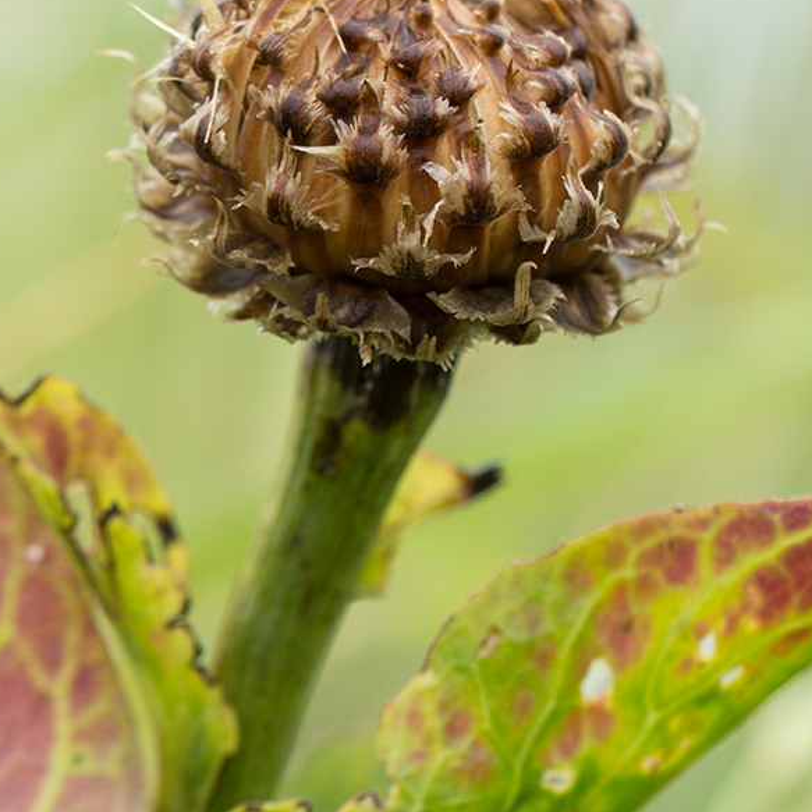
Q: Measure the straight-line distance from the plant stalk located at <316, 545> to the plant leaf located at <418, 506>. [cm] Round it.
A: Taking depth into account, the plant stalk located at <316, 545> and the plant leaf located at <418, 506> are 1 cm apart.
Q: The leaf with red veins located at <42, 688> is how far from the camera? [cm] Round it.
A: The depth of the leaf with red veins located at <42, 688> is 10 cm.
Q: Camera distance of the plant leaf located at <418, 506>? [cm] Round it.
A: In camera coordinates, the plant leaf located at <418, 506> has a depth of 10 cm.
